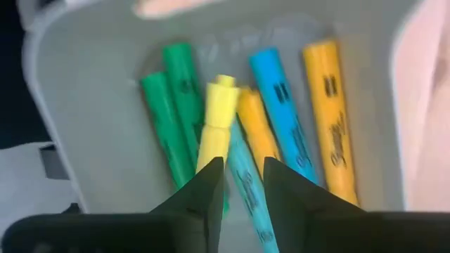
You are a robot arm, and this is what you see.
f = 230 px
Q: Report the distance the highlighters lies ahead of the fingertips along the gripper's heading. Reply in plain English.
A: The approach-axis offset between the TCP and the highlighters is 3.4 cm.
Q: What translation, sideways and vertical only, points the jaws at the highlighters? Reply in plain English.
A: To line the gripper up with the highlighters, it should move 5.6 cm to the right and 0.3 cm up.
